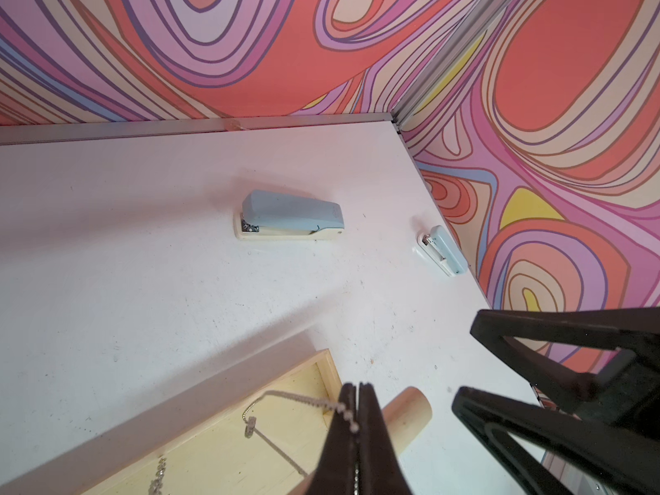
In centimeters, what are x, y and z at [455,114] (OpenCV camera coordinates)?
(27.5, -27.2, 57.6)

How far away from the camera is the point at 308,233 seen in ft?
1.35

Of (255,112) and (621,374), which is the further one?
(255,112)

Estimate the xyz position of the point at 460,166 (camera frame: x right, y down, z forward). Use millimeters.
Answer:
(296, -171, 599)

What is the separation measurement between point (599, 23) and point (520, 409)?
1.855ft

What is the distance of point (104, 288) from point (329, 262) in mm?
259

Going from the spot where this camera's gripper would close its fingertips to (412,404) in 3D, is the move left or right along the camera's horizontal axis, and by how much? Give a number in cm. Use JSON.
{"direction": "right", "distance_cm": 3.1}

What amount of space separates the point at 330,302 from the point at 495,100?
0.48m

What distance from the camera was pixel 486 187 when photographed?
56.5 cm

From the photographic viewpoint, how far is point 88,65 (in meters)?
0.31

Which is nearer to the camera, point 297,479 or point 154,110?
point 297,479

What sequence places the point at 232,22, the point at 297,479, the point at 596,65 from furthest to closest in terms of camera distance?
the point at 596,65, the point at 232,22, the point at 297,479

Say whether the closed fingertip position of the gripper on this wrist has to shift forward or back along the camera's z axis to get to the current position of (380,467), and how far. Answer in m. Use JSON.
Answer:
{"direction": "back", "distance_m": 0.035}

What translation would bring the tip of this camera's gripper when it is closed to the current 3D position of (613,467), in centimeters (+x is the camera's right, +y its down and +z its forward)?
(7.2, 1.0, -2.3)

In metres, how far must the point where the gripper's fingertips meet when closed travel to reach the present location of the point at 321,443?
0.29

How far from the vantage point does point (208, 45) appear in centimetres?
34.5

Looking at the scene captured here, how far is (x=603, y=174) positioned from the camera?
0.41 metres

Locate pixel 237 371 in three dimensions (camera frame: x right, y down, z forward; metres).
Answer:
(-0.102, 0.131, 0.326)

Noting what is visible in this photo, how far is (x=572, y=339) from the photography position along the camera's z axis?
0.368ft

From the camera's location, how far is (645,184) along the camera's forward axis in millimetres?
374

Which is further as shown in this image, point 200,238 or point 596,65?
point 596,65

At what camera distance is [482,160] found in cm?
55.6

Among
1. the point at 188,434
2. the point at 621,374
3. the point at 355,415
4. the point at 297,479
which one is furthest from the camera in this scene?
the point at 297,479

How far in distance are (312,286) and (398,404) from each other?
0.27m

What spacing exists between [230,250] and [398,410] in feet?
0.96

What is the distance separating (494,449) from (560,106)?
0.55 metres

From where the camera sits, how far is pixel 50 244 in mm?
295
